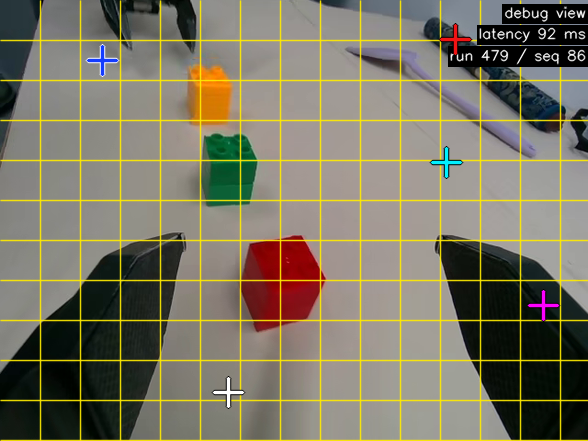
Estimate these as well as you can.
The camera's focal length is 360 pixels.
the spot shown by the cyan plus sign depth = 15.1 inches
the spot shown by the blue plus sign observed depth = 13.8 inches
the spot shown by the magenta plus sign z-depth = 2.5 inches
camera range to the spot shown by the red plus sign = 27.7 inches
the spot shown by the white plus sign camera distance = 6.5 inches
